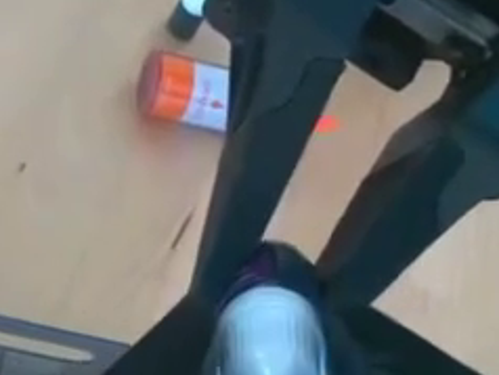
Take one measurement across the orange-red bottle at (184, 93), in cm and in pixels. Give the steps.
Real span ≈ 3.4 cm
Opposite edges: (178, 121), (192, 60)
Span in the image = √((192 − 178)² + (121 − 60)²) = 63 px
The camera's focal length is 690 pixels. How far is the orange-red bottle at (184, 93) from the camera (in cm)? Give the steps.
Depth = focal length × real span ÷ span in the image = 690 × 3.4 ÷ 63 = 37.2 cm
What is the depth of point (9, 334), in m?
0.252
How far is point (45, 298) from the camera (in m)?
0.327
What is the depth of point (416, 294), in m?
0.416
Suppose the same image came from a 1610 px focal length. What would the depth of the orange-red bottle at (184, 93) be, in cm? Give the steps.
Depth = focal length × real span ÷ span in the image = 1610 × 3.4 ÷ 63 = 86.9 cm
